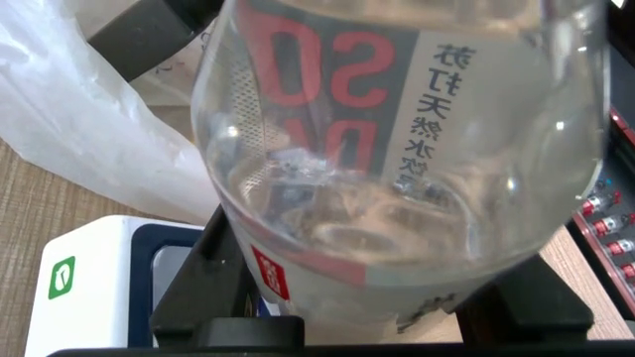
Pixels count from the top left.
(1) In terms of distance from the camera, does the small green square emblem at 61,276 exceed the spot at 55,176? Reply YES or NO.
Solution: NO.
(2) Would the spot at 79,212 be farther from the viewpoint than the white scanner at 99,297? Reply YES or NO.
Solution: YES.
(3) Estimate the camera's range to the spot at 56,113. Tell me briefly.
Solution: I'd estimate 6.1 inches.
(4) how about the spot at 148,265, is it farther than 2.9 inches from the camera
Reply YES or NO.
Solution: YES.
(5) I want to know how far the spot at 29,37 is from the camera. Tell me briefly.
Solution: 5.6 inches.
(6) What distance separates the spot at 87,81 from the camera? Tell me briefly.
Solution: Depth: 5.9 inches.
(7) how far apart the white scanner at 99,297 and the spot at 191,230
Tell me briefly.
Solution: Just about 2.1 inches.
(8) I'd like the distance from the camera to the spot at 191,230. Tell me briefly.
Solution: 7.1 inches.
